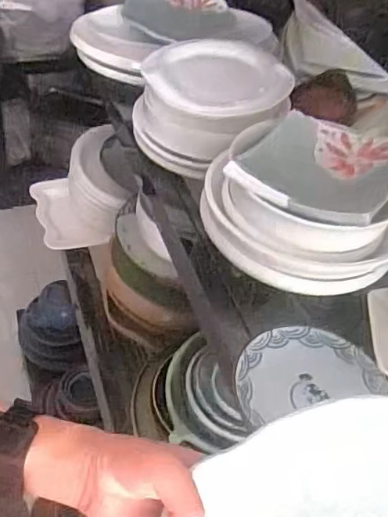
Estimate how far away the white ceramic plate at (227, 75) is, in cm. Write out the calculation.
Edge pixels: (143, 79), (295, 80)
True size ≈ 22.3 cm
Apparent size = √((295 − 143)² + (80 − 79)²) = 152 px
Focal length ≈ 550 px
Distance from the camera = focal length × true size ÷ apparent size = 550 × 22.3 ÷ 152 = 80.7 cm
